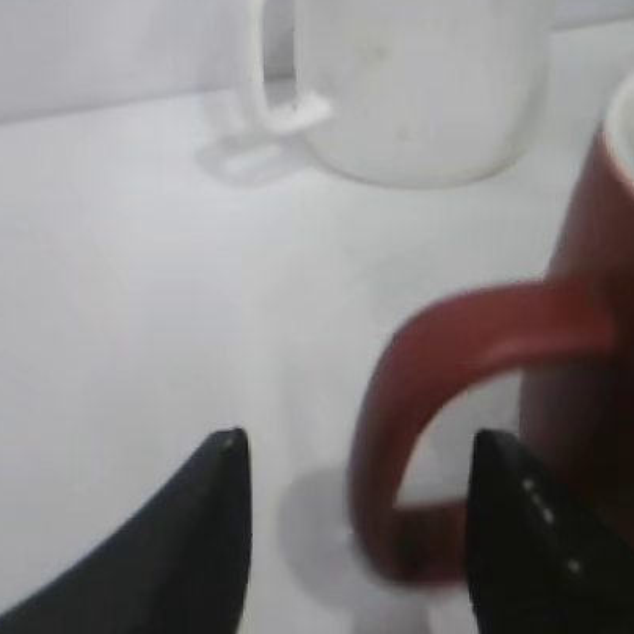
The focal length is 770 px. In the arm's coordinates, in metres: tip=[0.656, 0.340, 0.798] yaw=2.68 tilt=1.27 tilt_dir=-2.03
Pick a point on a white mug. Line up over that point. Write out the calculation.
White mug: at (424, 25)
Where the gripper would land: (360, 514)
Offset right in the image ~ 0.022 m
Offset up in the image ~ 0.154 m
Image right, in the arm's axes = (cos(yaw), sin(yaw)) = (cos(2.68), sin(2.68)) = (-0.895, 0.445)
Image up, in the arm's axes = (-sin(yaw), cos(yaw)) = (-0.445, -0.895)
Move = offset right * image right + offset up * image up = 0.022 * (-0.895, 0.445) + 0.154 * (-0.445, -0.895) = (-0.088, -0.128) m
New position = tip + move = (0.656, 0.340) + (-0.088, -0.128) = (0.568, 0.212) m
Distance to move = sqrt((-0.088)**2 + (-0.128)**2) = 0.155 m
Lined up before moving (within 0.02 m)? 0.155 >= 0.02, so no
